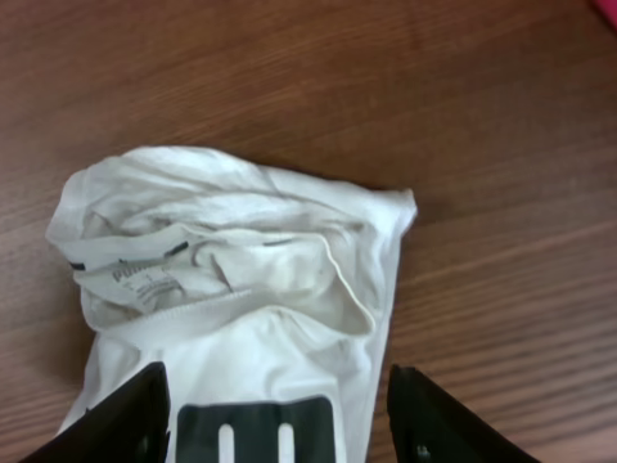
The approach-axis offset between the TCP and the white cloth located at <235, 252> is 11.9 cm.
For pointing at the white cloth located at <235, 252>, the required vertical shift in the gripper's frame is down.
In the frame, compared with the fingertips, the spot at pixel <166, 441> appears lower.
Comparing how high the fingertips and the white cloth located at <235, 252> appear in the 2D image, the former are lower.
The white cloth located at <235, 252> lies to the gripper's left.
